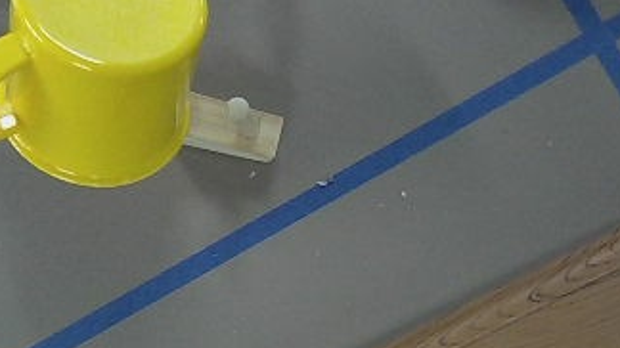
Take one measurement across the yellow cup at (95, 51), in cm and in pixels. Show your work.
Actual size ~ 6.5 cm
Edges: (9, 11), (186, 93)
Size in the image = sqrt((186 - 9)**2 + (93 - 11)**2) = 195 px
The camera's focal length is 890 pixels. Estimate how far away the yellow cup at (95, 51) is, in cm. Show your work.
Depth = focal length * actual size / size in the image = 890 * 6.5 / 195 = 29.7 cm
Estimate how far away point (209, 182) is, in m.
0.398
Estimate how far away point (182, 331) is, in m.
0.395
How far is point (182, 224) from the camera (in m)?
0.398
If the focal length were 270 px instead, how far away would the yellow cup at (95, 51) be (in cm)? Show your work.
Depth = focal length * actual size / size in the image = 270 * 6.5 / 195 = 9.0 cm
